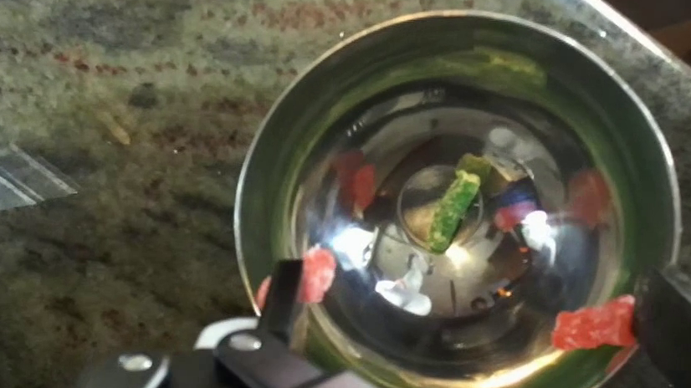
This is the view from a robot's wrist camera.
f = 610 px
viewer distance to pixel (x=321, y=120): 184 mm
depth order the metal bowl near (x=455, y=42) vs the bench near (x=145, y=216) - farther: the bench
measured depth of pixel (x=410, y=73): 179 mm
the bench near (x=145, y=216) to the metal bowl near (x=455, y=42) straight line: 142 mm
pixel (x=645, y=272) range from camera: 153 mm
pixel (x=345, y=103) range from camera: 183 mm
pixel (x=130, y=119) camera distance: 241 mm
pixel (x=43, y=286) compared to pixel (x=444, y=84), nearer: pixel (x=444, y=84)
